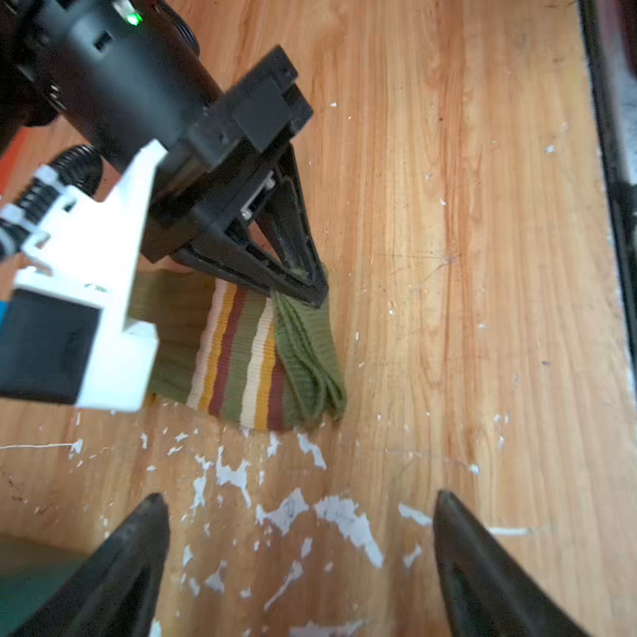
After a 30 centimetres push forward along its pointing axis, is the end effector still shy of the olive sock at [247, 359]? no
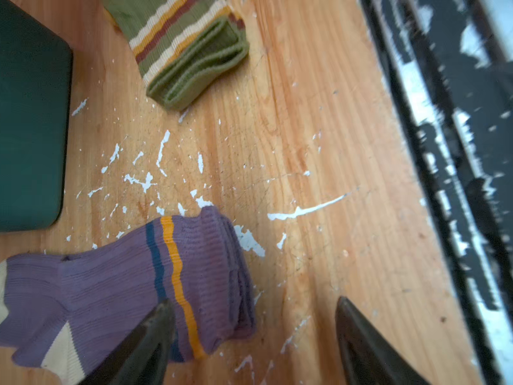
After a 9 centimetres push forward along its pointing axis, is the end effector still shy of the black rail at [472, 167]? no
